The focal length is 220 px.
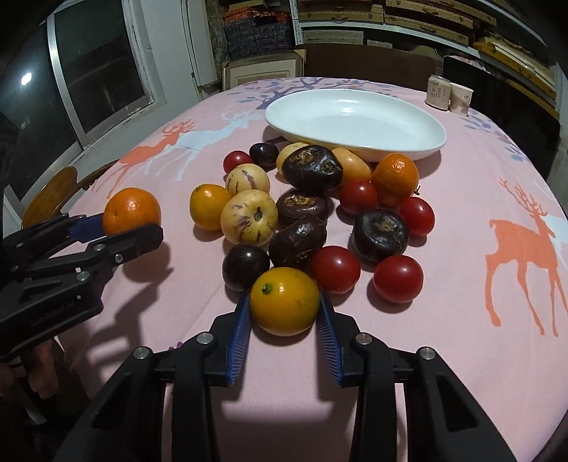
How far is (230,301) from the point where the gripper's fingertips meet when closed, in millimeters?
38

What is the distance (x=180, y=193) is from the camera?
0.22 meters

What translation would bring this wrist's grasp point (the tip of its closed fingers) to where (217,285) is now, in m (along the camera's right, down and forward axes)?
(-0.048, -0.007, 0.016)

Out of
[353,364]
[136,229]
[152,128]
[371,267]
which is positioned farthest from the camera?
[152,128]

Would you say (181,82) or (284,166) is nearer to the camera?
(284,166)

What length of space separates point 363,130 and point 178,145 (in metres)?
0.29

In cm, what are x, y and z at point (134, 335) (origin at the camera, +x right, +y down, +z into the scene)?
(-11.0, 6.7, 12.0)

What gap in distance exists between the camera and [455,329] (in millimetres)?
102

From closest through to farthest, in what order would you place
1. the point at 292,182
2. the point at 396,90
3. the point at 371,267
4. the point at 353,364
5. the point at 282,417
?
the point at 353,364, the point at 282,417, the point at 371,267, the point at 292,182, the point at 396,90

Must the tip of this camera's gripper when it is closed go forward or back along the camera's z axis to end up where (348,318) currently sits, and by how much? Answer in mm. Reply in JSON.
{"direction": "back", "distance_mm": 38}

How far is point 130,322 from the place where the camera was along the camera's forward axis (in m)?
0.13

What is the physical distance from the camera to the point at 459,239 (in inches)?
5.73

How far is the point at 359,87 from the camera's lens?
476mm

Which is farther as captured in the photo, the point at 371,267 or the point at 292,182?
the point at 292,182

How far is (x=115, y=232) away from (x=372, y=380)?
15.8 centimetres

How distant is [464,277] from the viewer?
0.12 metres

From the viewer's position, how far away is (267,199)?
0.15 metres

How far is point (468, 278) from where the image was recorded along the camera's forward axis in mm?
123

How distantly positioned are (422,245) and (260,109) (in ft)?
1.27

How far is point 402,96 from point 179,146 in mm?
557

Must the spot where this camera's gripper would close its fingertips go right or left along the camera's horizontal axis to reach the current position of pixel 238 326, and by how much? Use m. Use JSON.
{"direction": "left", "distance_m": 0.022}

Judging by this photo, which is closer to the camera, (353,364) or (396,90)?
(353,364)

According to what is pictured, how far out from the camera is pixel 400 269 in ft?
0.37

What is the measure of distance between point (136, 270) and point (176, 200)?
0.09 m

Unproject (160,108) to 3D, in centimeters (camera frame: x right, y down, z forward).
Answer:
(-82.0, -87.3, 105.6)

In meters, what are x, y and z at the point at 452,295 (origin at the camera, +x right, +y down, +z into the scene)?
(0.117, 0.037, 0.118)

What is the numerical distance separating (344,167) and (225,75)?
1.70 meters
